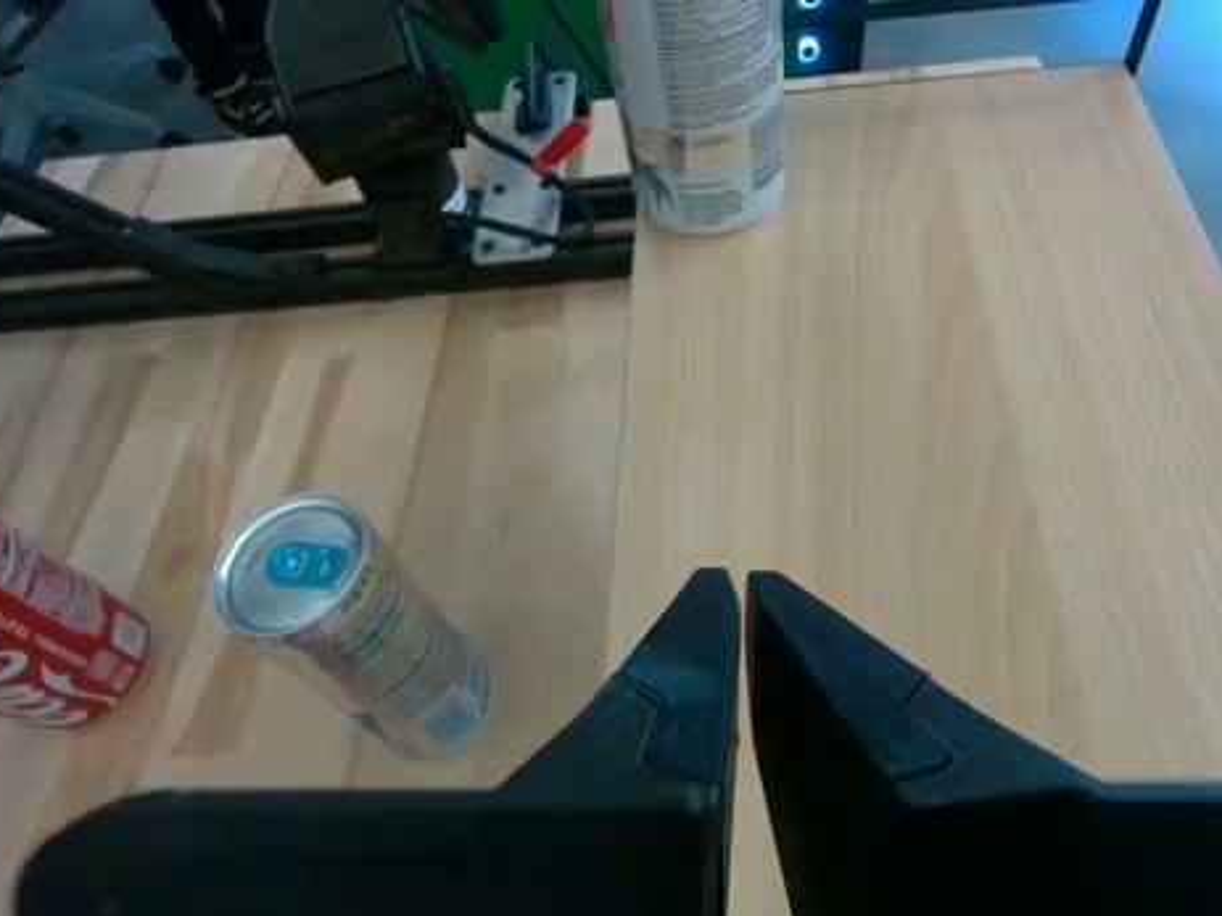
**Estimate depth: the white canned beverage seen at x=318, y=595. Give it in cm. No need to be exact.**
approximately 27 centimetres

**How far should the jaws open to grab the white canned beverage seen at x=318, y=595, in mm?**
approximately 48 millimetres

